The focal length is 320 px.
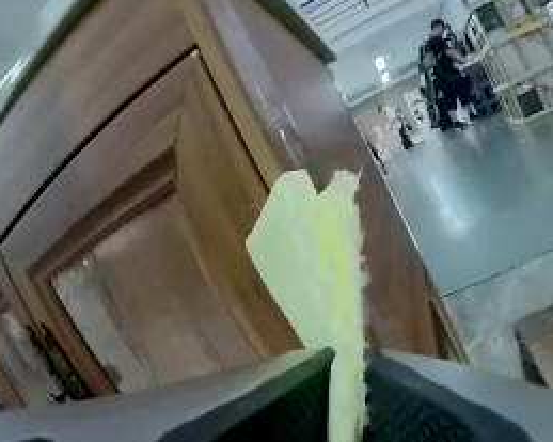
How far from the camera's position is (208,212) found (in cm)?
16.5

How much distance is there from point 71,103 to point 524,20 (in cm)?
242.9

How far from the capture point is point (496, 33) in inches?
61.34

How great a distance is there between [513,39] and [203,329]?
2.37 m

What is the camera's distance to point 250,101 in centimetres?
14.0

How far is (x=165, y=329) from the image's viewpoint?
0.21 meters

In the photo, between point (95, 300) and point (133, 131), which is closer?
point (133, 131)

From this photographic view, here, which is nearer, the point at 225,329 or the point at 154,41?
the point at 154,41

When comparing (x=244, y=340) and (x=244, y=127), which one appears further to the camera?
(x=244, y=340)

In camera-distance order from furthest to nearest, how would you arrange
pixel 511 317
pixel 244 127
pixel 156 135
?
pixel 511 317, pixel 156 135, pixel 244 127

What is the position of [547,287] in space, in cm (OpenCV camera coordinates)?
(46.1, 12.9, 43.1)

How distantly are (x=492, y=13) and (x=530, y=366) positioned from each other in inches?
87.39

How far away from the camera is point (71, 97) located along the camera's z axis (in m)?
0.18

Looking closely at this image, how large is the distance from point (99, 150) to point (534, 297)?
24.90 inches

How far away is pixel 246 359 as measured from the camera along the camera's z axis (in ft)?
0.62

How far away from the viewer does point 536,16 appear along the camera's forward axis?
4.560ft

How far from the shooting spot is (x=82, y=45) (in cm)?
17.2

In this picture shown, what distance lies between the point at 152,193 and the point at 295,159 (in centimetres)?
8.5

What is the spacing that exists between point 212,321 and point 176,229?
5.7cm

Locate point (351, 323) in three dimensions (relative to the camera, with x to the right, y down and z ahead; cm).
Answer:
(2.2, 3.2, 9.5)

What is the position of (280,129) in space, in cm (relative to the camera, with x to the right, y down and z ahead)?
(0.1, -4.4, 15.1)

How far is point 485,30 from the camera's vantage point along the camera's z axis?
5.242 feet

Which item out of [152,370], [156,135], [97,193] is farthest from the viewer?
[152,370]
